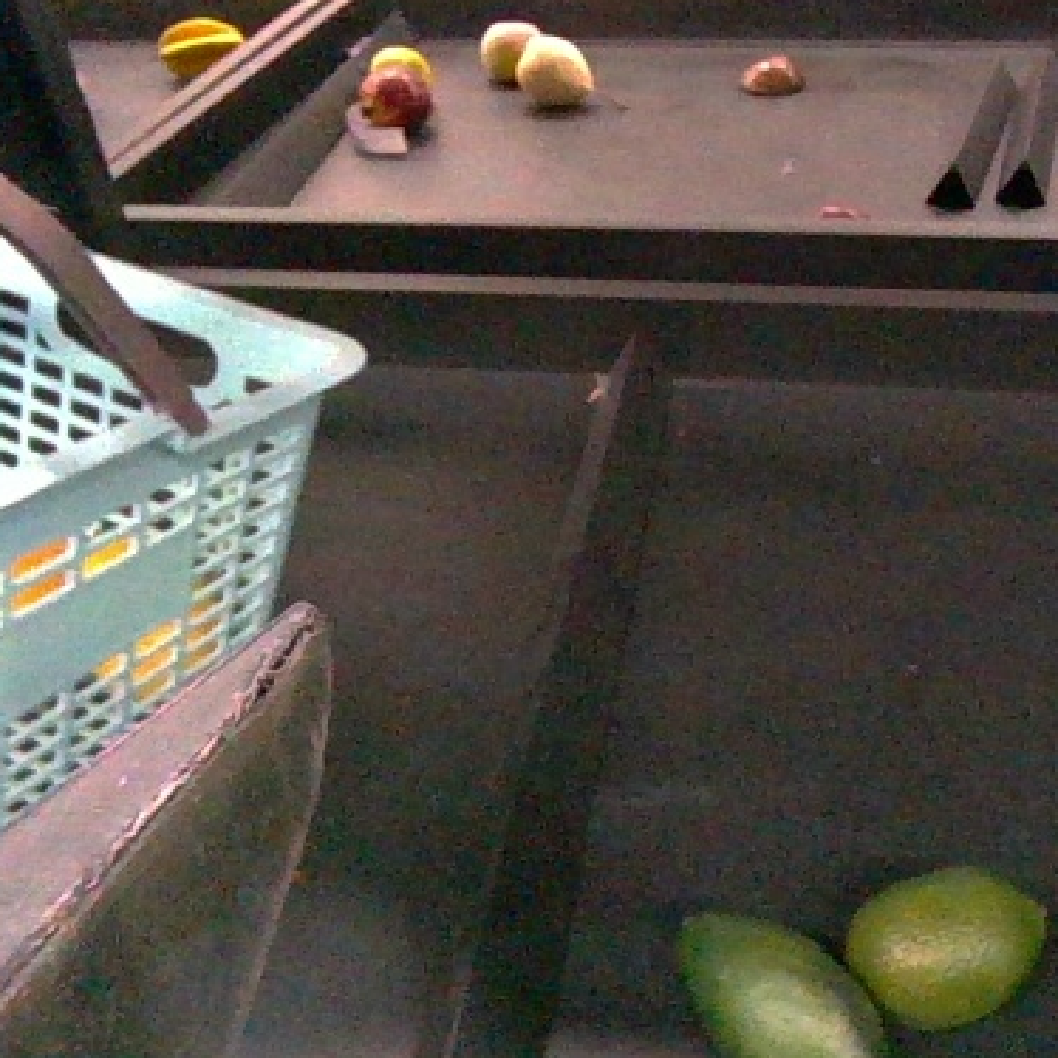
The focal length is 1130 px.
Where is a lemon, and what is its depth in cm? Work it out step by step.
Location: (946, 940)
Endpoints: (891, 1015), (992, 874)
Apparent span = √((992 - 891)² + (1015 - 874)²) = 173 px
Actual span ≈ 7.0 cm
Distance = focal length × actual span / apparent span = 1130 × 7.0 / 173 = 45.7 cm
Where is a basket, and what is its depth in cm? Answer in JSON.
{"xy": [66, 555], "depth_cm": 37.6}
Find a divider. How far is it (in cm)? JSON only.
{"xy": [601, 516], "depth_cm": 64.6}
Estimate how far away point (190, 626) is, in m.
0.446
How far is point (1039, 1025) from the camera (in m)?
0.442
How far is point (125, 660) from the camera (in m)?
0.422
